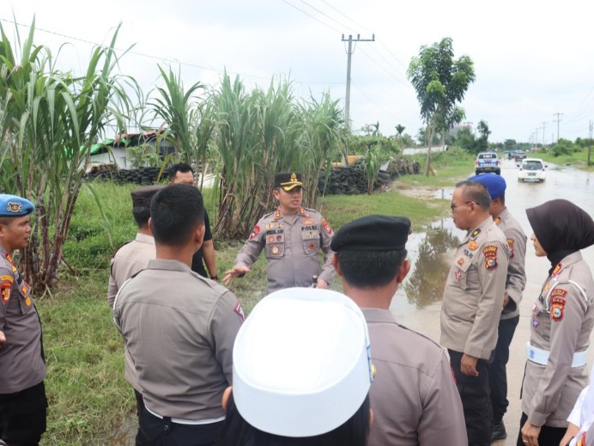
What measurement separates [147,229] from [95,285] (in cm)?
277

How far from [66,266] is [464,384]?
14.6 feet

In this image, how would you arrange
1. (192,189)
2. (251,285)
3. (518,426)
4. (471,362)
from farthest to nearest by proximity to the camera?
(251,285) → (518,426) → (471,362) → (192,189)

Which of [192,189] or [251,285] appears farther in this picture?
[251,285]

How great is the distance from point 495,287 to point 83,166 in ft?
11.0

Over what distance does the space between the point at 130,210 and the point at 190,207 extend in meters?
6.90

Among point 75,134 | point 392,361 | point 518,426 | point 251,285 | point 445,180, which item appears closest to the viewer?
point 392,361

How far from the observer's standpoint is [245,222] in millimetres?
7255

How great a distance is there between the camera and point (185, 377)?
1643 millimetres

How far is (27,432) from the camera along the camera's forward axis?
2.21m

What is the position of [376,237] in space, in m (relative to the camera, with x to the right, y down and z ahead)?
(0.23, 0.04, 1.39)

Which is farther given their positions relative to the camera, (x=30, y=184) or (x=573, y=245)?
(x=30, y=184)

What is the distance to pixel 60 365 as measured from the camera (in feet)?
10.9

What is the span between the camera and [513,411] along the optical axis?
3.30 metres

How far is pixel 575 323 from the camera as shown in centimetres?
194

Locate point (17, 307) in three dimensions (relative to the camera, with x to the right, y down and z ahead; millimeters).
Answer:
(-1311, 395, 2203)

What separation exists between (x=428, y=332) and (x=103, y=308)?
305cm

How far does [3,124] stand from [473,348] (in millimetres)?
3412

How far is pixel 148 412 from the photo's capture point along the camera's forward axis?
1.77m

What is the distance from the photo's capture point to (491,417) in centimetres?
256

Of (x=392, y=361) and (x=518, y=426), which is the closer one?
(x=392, y=361)

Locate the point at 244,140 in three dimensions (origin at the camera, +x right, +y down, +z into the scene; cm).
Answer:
(-66, -104, 598)

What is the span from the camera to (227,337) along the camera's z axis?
1.61 meters
